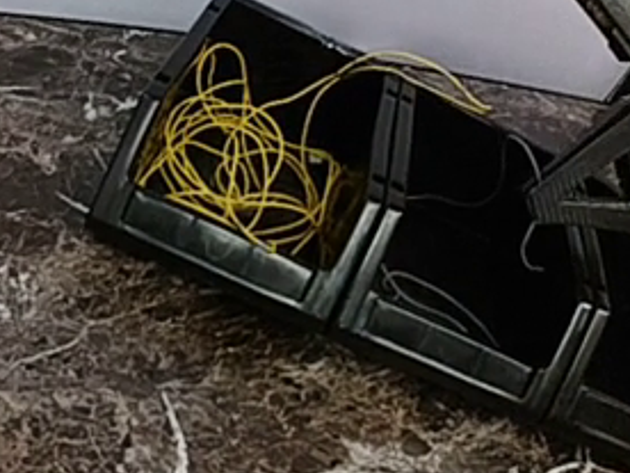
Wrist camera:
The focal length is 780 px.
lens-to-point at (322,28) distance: 64.6 centimetres
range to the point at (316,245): 42.0 centimetres
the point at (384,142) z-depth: 39.8 centimetres
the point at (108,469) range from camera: 29.3 centimetres
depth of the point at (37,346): 31.8 centimetres
